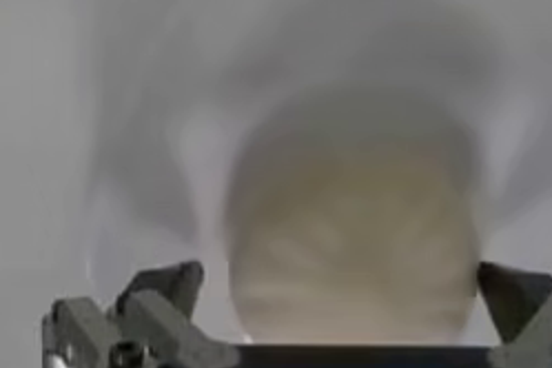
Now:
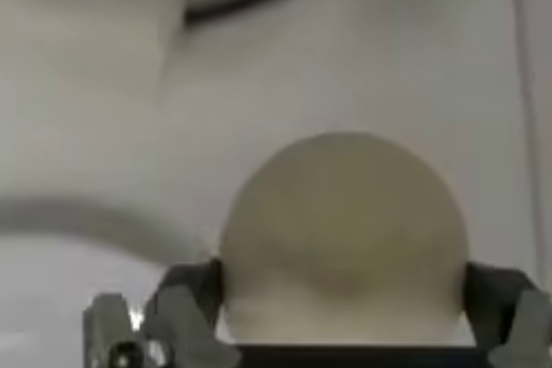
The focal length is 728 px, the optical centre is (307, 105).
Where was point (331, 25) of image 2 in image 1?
out of view
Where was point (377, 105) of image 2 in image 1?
out of view
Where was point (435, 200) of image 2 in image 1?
moved
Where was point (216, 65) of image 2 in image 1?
out of view
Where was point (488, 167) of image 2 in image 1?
out of view
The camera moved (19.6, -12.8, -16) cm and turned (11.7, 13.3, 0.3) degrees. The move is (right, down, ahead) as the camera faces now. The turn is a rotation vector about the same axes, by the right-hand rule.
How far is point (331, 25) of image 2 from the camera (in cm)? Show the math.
In image 1: out of view, so can't triangulate
Estimated depth ≈ 50.7 cm
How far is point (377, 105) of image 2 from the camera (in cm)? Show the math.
In image 1: out of view, so can't triangulate
Estimated depth ≈ 50.2 cm
